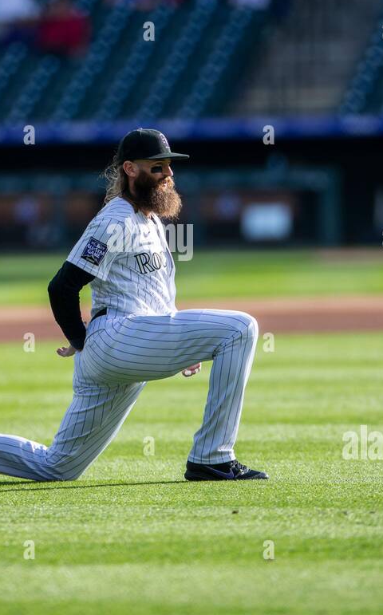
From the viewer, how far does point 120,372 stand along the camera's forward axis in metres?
6.52

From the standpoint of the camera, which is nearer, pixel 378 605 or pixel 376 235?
pixel 378 605

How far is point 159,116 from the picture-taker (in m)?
27.5

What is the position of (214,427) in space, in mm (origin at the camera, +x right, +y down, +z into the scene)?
(102, 541, 6807)

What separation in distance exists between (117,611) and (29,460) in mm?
2155

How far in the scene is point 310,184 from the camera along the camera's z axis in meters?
27.7

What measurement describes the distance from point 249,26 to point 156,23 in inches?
69.9

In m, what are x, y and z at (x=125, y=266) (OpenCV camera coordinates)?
(-0.29, -0.18, 6.62)

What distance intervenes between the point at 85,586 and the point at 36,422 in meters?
4.40

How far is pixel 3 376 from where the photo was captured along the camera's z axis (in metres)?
12.4

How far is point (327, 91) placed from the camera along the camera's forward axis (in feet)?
93.5

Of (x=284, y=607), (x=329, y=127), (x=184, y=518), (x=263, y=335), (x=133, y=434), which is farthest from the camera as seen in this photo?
(x=329, y=127)

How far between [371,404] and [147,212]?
12.6ft

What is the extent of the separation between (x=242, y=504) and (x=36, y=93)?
22.6 m

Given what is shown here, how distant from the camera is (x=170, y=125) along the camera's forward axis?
26908 mm

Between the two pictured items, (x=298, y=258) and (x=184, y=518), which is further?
(x=298, y=258)

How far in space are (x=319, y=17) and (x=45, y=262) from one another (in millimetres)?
7589

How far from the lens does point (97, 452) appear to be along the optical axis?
6.83 meters

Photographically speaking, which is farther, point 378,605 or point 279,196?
point 279,196

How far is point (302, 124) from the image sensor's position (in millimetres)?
26910

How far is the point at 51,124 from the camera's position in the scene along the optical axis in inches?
1090

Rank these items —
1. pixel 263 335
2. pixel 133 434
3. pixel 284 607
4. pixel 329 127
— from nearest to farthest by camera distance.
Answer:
pixel 284 607, pixel 133 434, pixel 263 335, pixel 329 127

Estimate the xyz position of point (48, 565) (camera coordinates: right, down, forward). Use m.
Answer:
(-0.51, 0.92, 5.39)
